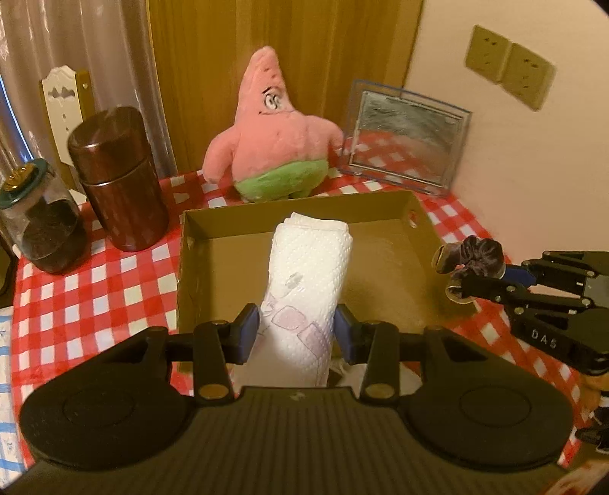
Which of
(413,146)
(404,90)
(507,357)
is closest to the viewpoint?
(507,357)

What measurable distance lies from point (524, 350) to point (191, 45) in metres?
0.691

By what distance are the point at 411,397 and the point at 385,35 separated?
595 mm

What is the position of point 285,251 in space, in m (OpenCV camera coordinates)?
(-0.006, 0.006, 0.159)

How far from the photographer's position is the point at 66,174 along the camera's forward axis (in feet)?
2.857

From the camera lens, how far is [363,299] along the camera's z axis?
1.189ft

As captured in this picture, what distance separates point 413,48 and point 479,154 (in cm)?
27.3

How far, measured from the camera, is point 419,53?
1.529 ft

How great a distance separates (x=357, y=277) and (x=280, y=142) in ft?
0.703

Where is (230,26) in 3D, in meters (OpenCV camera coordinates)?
(-0.101, -0.326, 0.332)

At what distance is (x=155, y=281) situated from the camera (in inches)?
14.23

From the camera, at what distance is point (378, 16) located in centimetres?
39.2

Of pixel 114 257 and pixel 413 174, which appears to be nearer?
pixel 114 257

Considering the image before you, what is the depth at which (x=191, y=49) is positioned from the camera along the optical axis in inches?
13.27

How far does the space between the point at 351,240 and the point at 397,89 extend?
0.380 m

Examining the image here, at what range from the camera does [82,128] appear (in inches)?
10.53

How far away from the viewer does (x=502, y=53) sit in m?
0.293

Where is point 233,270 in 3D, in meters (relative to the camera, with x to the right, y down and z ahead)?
(-0.086, 0.039, 0.378)

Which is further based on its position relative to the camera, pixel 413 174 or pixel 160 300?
pixel 413 174

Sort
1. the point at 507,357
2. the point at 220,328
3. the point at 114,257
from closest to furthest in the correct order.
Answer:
the point at 220,328
the point at 507,357
the point at 114,257

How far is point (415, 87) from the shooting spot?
523mm

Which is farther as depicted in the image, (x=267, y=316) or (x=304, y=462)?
(x=267, y=316)

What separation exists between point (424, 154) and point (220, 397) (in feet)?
1.673
